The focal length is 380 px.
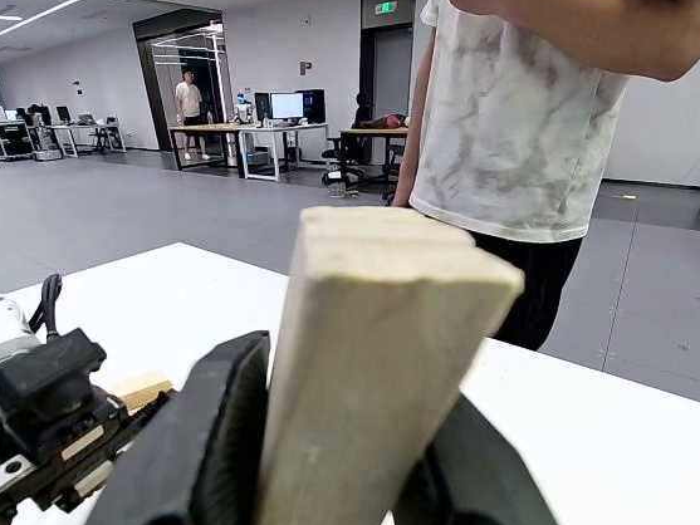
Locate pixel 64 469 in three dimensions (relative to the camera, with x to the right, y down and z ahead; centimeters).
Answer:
(-13.8, 10.0, 17.1)

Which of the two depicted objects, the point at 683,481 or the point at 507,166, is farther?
the point at 507,166

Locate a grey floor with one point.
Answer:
[88,205]

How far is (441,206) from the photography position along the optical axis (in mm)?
728

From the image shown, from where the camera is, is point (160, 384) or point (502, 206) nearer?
point (160, 384)

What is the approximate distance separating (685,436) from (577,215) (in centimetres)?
40.3

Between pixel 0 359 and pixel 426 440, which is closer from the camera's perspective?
pixel 426 440

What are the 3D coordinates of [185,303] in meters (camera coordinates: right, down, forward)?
(-0.233, 0.058, 0.526)

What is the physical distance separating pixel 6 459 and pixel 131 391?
197 mm

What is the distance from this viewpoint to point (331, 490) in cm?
6.2

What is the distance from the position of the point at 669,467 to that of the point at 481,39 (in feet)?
1.902

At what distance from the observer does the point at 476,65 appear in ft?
2.037

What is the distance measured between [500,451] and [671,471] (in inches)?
13.52

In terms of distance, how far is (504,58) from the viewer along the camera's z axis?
0.587 meters

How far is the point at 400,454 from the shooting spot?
0.060 meters

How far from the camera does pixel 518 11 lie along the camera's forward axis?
18.88 inches

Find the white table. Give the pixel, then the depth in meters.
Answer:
(640, 470), 0.290 meters

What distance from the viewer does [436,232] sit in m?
0.062

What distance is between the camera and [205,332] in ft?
1.511
